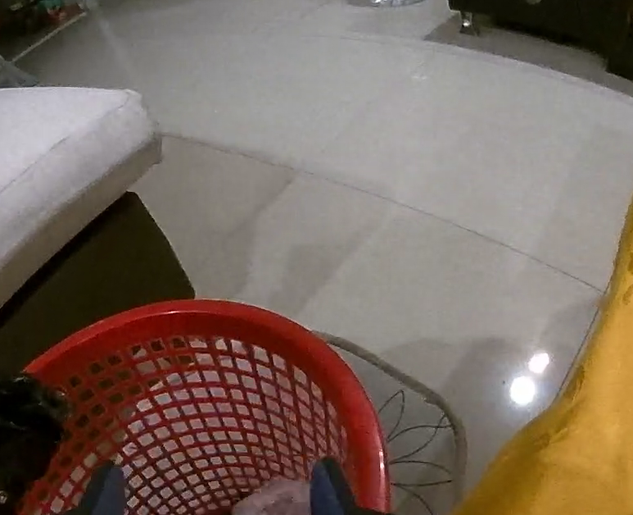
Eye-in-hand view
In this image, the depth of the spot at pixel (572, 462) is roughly 16cm.
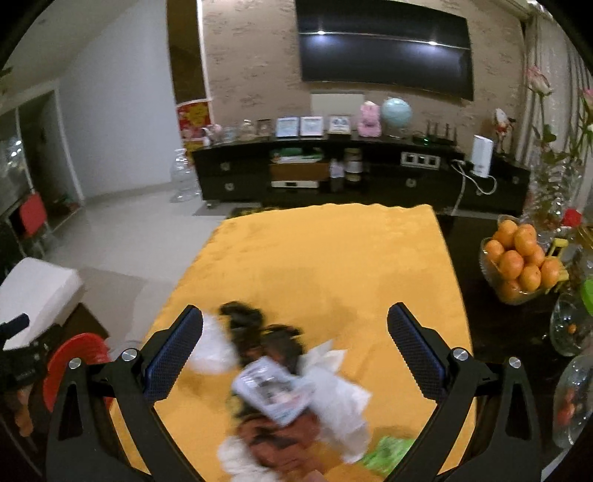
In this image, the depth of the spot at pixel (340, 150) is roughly 136cm.
